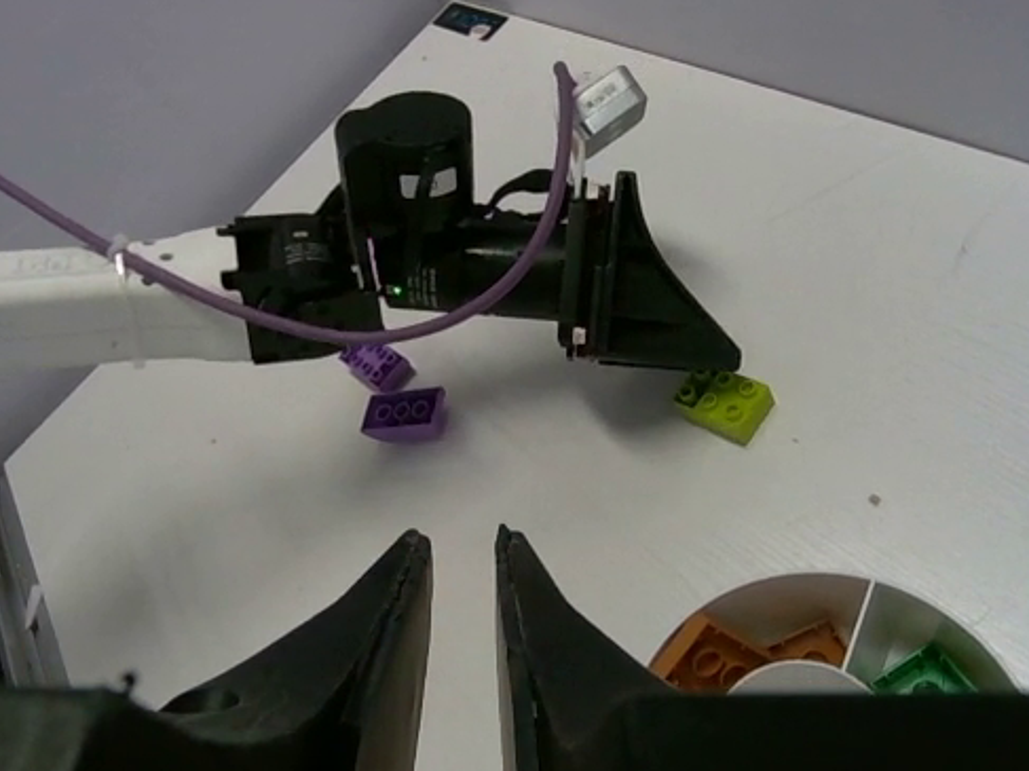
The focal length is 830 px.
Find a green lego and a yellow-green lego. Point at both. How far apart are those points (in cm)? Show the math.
Green lego: at (928, 670), depth: about 32.8 cm
Yellow-green lego: at (732, 406), depth: about 47.4 cm
Gap in the image plane: about 12.0 cm
Depth gap = 47.4 - 32.8 = 14.6 cm
Distance = sqrt(gap in the image plane^2 + depth gap^2) = sqrt(12.0^2 + 14.6^2) = 18.9 cm
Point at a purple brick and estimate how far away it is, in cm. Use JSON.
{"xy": [406, 417], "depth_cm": 58.9}
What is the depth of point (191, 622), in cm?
62.3
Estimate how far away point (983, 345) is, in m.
0.44
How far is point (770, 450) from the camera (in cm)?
46.7
